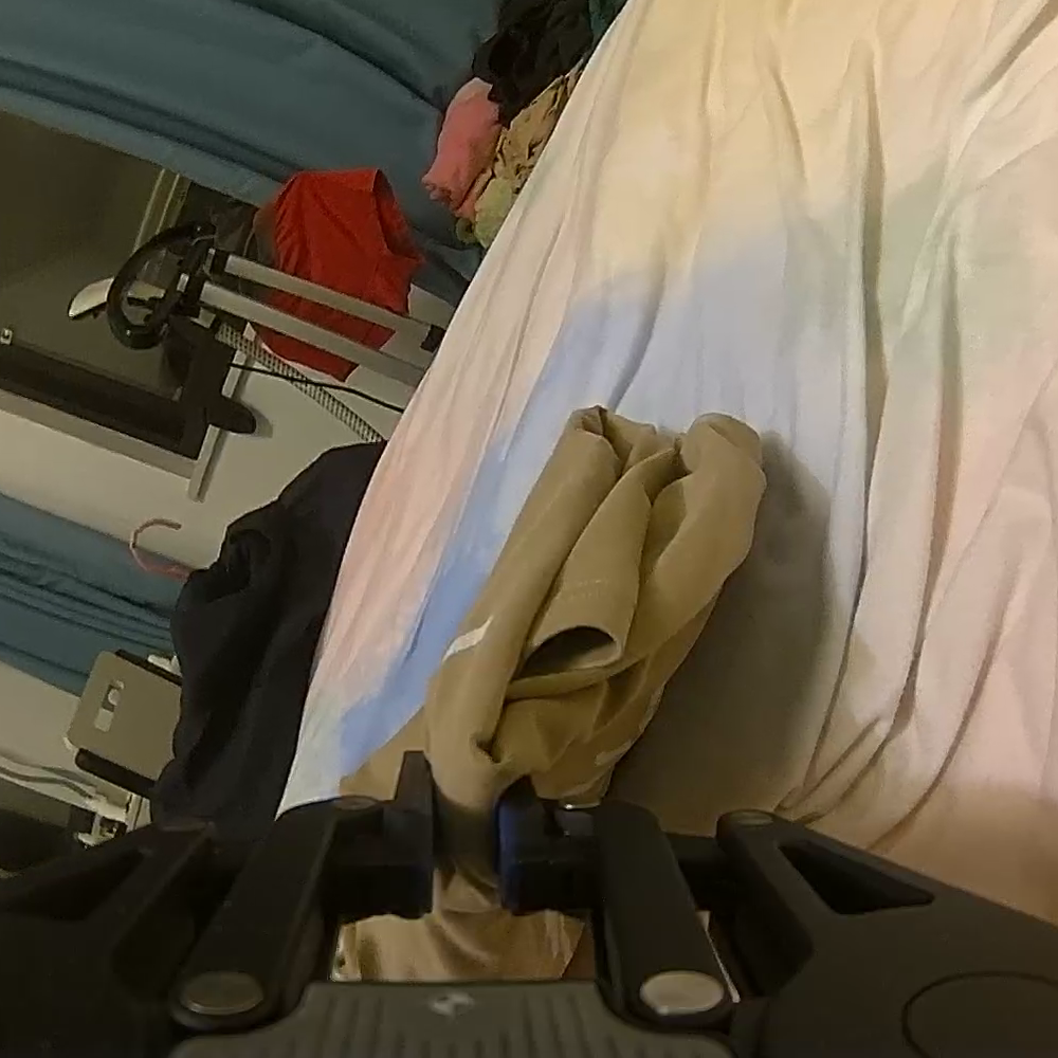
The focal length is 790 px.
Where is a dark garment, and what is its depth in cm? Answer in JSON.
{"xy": [250, 618], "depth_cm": 67.3}
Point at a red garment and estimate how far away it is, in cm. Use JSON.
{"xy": [338, 226], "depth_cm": 120.2}
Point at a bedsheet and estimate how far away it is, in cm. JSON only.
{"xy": [944, 207], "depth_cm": 20.0}
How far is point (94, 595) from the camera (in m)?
2.054
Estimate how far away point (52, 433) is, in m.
1.869
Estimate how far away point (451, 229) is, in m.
1.416
